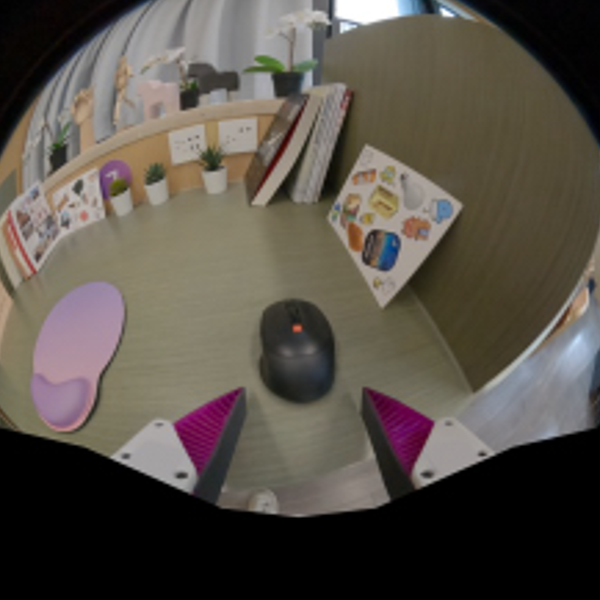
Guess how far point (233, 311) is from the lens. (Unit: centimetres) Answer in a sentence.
Point (233, 311) appears at a camera distance of 26.7 cm.
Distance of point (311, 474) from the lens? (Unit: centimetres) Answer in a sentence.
The camera is separated from point (311, 474) by 15.6 cm.
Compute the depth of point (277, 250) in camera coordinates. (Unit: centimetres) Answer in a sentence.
In camera coordinates, point (277, 250) has a depth of 34.4 cm.
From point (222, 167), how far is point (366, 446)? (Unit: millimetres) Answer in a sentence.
The distance from point (222, 167) to point (366, 446) is 564 mm.
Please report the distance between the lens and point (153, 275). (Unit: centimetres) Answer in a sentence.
Relative to the camera, point (153, 275) sits at a depth of 30.5 cm.
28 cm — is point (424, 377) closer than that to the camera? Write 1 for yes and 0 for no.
1
